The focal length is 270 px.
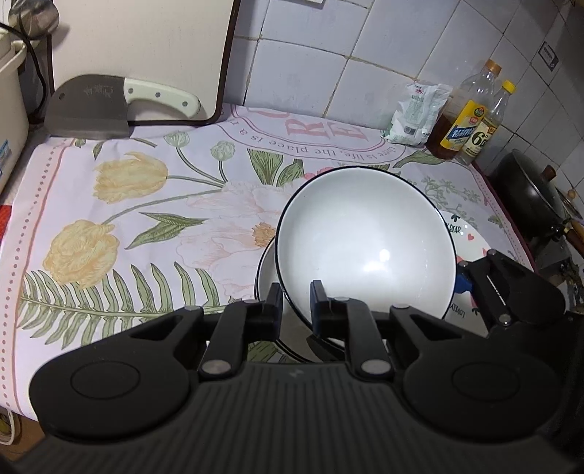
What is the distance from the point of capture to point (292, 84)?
0.41 m

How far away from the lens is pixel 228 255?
10.46 inches

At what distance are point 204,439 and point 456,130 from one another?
611 millimetres

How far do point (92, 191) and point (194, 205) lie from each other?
0.427 feet

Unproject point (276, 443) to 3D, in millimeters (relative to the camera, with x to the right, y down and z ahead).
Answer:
(-3, 40, 38)

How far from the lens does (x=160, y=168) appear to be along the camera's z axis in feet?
0.99

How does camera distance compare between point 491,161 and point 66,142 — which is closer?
point 66,142

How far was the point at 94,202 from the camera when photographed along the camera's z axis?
24.8cm

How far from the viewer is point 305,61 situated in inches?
14.89

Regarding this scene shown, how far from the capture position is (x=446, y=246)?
0.16 metres

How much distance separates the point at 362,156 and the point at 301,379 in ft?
1.38

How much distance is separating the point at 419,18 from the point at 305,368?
50.4 centimetres

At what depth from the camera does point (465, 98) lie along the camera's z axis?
436 mm

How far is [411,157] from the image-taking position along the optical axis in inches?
19.00

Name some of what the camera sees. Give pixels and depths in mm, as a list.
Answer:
- pale cutting board (146, 44): 253 mm
- white plate (471, 233): 336 mm
- white packet (415, 112): 438 mm
- floral cloth (127, 204): 262 mm
- white bowl (365, 241): 193 mm
- cleaver (91, 109): 272 mm

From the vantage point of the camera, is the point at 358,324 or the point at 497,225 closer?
the point at 358,324

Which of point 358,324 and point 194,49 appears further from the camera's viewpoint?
point 194,49

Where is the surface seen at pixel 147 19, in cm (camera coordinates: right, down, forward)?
(-18.2, -25.5, 22.9)
